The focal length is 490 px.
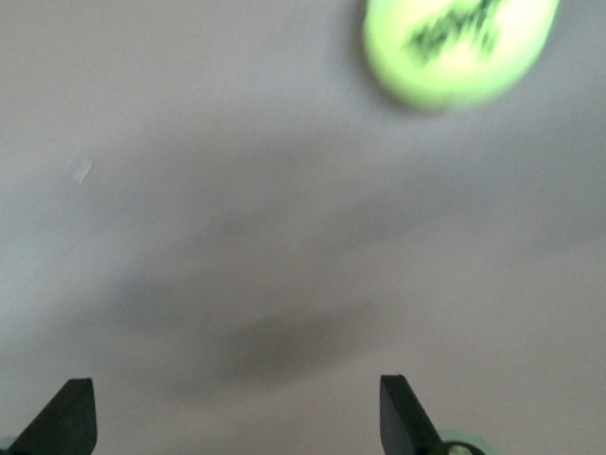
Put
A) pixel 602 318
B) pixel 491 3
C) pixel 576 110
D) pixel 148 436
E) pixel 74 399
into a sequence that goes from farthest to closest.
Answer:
1. pixel 148 436
2. pixel 602 318
3. pixel 576 110
4. pixel 491 3
5. pixel 74 399

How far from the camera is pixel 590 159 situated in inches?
9.18

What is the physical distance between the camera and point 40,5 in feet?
0.741

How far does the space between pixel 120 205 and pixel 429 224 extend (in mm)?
157

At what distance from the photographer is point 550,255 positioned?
0.243m

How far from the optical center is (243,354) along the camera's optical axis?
26.2 centimetres

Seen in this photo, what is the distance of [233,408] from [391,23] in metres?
0.210

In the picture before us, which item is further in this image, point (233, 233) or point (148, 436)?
point (148, 436)

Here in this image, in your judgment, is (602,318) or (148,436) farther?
(148,436)

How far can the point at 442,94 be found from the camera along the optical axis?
0.189 m

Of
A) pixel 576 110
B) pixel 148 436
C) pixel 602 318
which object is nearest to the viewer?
pixel 576 110

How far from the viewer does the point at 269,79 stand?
9.06 inches

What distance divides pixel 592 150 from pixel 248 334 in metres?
0.191

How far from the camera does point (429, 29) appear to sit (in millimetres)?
169

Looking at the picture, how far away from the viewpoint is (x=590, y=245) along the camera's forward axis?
24.2cm

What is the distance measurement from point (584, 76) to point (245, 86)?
15.6 cm

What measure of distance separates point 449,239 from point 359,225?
44 mm

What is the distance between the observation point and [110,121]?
0.237 metres

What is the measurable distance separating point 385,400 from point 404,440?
19mm

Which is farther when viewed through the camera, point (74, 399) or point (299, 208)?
point (299, 208)

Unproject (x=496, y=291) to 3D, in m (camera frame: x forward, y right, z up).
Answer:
(0.248, 0.096, -0.032)

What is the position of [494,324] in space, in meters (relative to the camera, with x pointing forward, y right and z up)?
(0.252, 0.096, -0.049)

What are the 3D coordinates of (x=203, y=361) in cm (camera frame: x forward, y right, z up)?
(26.4, -5.5, -7.3)
